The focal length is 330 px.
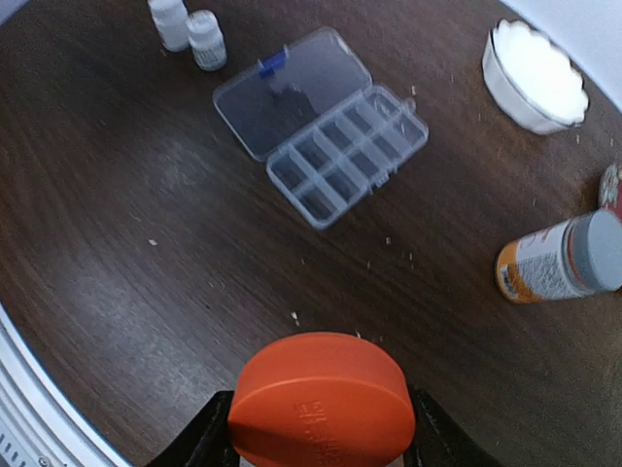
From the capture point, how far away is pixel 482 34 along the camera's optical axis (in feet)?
1.071

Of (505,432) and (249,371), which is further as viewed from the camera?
(505,432)

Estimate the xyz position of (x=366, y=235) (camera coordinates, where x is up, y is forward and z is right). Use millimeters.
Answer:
(-4, 250, 39)

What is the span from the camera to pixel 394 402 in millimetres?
70

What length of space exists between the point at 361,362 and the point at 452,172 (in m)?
0.240

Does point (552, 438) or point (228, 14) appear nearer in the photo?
point (552, 438)

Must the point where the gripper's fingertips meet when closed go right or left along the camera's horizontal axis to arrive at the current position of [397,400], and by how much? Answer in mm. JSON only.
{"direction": "right", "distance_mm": 18}

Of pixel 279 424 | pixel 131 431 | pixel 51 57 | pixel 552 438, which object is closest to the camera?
pixel 279 424

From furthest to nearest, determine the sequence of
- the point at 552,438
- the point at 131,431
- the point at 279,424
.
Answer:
the point at 552,438
the point at 131,431
the point at 279,424

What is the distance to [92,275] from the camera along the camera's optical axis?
223mm

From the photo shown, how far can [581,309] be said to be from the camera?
252 millimetres

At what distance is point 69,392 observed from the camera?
197 millimetres

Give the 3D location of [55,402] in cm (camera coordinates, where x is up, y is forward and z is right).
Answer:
(-14.5, 19.2, -22.0)

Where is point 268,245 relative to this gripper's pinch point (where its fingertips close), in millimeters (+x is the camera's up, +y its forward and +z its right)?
(44, 150, -36)

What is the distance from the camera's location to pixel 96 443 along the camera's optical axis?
0.619ft

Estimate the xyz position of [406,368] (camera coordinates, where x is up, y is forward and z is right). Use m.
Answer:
(-0.103, 0.228, 0.069)

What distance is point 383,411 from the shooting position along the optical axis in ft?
0.232

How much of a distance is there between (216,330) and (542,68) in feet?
1.462

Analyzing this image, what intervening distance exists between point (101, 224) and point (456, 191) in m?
0.302

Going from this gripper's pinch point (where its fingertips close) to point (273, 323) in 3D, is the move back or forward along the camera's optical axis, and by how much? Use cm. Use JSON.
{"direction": "forward", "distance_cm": 13.7}

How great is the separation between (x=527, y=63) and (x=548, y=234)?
0.251 meters

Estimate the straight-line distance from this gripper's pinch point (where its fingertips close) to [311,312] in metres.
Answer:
0.141

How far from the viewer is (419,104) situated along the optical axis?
0.935 feet

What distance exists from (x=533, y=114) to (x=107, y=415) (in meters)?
0.465

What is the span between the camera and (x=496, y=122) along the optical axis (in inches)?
11.46

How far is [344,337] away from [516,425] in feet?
0.868
